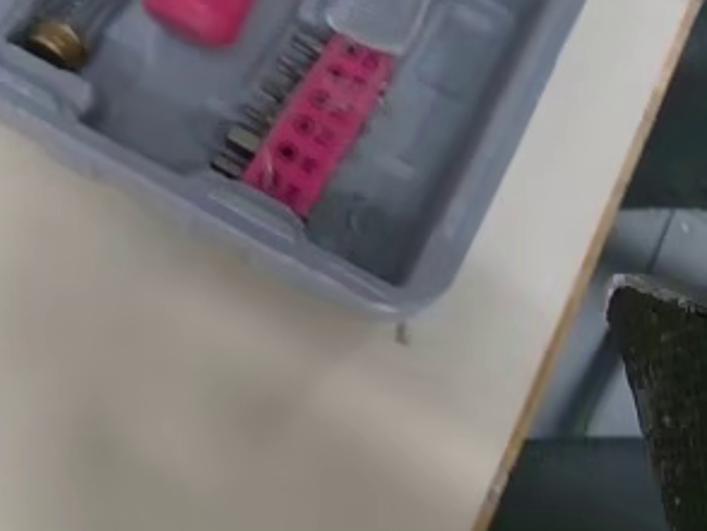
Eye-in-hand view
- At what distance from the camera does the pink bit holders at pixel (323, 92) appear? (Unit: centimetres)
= 21.5
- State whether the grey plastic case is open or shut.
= Open
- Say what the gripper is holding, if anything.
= Nothing visible
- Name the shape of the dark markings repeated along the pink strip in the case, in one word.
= Circles
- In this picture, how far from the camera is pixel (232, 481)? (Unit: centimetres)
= 19.3
